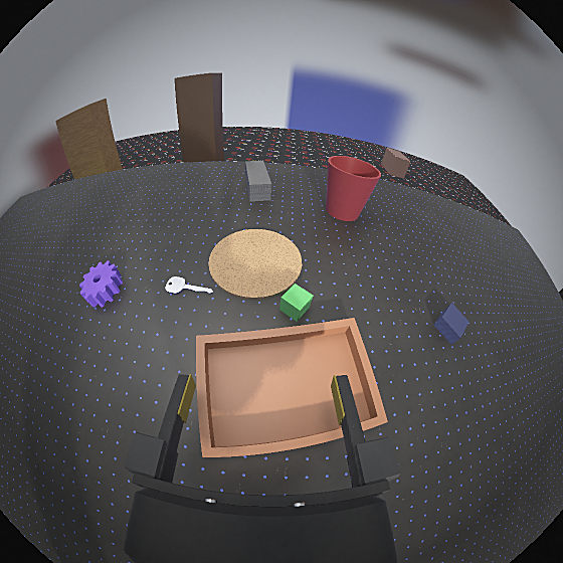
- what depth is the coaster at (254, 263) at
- ~24.2 centimetres
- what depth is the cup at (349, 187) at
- ~26.3 centimetres
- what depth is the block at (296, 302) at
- ~19.5 centimetres
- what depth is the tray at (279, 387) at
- ~16.5 centimetres
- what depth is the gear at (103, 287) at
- ~18.8 centimetres
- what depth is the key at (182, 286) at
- ~21.7 centimetres
